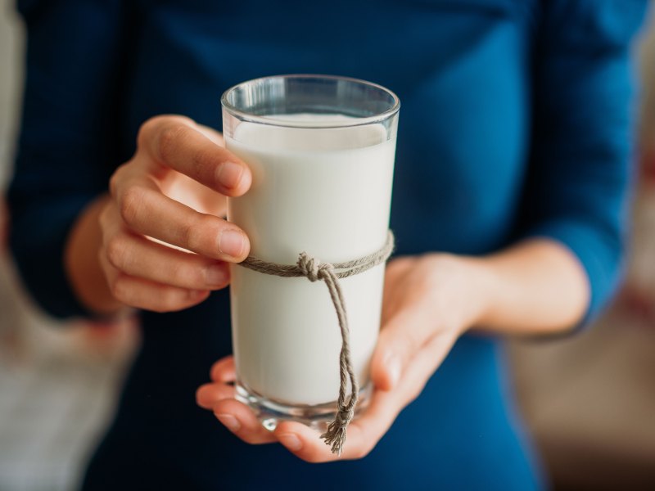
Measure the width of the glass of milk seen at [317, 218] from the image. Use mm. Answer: I'd put it at 63 millimetres.
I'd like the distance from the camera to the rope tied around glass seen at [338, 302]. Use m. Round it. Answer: Its depth is about 0.38 metres.
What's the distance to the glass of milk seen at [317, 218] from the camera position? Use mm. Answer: Approximately 379 millimetres.
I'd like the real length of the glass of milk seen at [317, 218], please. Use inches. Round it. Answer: Maybe 5 inches.
